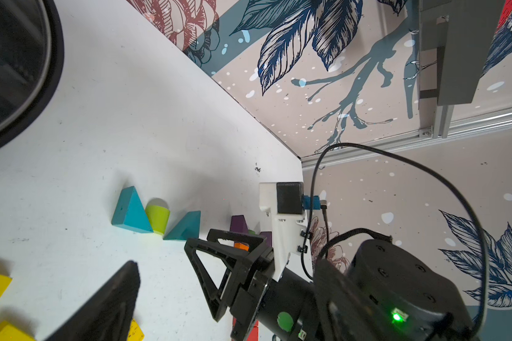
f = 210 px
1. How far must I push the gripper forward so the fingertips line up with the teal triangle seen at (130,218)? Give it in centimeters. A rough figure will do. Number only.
11
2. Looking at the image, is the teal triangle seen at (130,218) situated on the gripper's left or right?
left
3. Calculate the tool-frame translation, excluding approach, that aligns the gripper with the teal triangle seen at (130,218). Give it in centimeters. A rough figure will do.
left 11 / down 8
